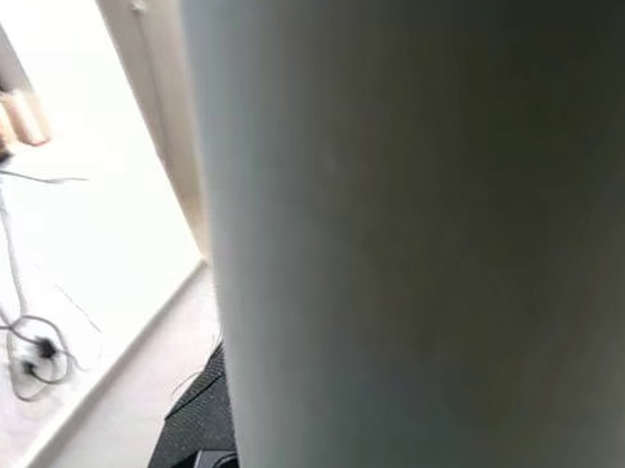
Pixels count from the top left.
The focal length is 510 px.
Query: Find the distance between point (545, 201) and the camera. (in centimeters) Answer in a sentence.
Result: From the lens, point (545, 201) is about 4.1 centimeters away.
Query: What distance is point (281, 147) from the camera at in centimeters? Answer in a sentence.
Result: The camera's distance to point (281, 147) comes out to 4.5 centimeters.
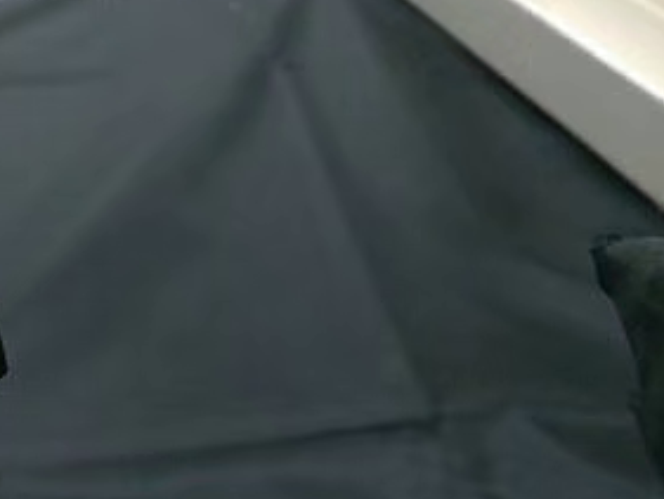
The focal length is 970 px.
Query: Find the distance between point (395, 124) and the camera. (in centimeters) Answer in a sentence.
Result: From the lens, point (395, 124) is about 38.1 centimeters away.
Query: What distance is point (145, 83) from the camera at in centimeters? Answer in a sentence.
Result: The camera's distance to point (145, 83) comes out to 39.1 centimeters.
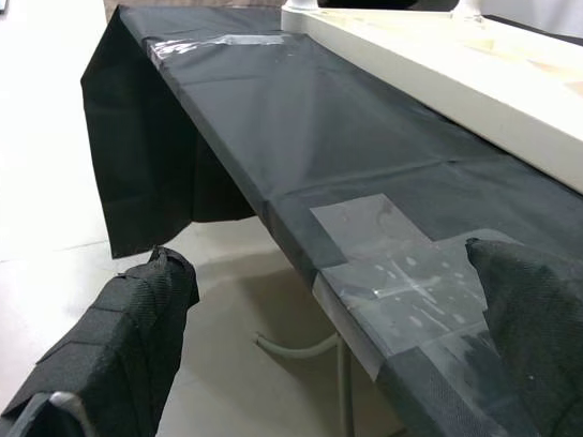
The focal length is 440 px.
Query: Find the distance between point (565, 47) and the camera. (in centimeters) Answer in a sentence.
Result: From the lens, point (565, 47) is about 63.9 centimeters away.
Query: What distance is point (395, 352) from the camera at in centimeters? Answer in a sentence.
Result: The camera's distance to point (395, 352) comes out to 18.8 centimeters.
